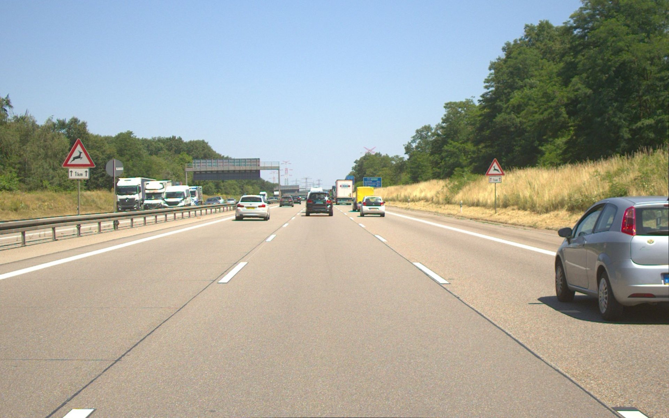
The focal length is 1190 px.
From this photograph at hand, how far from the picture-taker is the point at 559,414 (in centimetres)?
820

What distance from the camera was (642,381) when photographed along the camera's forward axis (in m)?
9.62

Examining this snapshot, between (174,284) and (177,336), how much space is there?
6.75 meters

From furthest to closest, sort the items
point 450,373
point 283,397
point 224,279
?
point 224,279, point 450,373, point 283,397

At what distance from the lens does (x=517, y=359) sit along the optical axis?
10.9m

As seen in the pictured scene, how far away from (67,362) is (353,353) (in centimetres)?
263

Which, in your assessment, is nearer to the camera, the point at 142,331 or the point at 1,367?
the point at 1,367

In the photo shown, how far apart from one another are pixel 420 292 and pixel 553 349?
658 centimetres

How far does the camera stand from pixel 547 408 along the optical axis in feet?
27.6

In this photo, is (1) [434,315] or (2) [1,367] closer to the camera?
(2) [1,367]

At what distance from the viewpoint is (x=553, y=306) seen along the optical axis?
15890 mm

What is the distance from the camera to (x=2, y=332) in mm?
12731

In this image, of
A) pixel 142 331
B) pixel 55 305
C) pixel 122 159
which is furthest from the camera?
pixel 122 159

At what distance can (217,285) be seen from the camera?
19.2 m

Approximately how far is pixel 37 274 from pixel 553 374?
13475 mm

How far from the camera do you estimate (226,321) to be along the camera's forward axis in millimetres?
13914

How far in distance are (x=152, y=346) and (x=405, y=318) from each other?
12.5 ft

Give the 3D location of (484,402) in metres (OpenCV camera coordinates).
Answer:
(1.10, 1.42, 8.61)

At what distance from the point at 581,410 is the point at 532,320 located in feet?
19.4

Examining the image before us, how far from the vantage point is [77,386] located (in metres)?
9.24

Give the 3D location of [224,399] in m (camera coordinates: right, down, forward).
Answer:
(-0.79, 1.41, 8.75)

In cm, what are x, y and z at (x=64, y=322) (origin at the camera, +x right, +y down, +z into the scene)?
(-310, 135, 1383)

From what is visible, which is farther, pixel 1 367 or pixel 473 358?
pixel 473 358
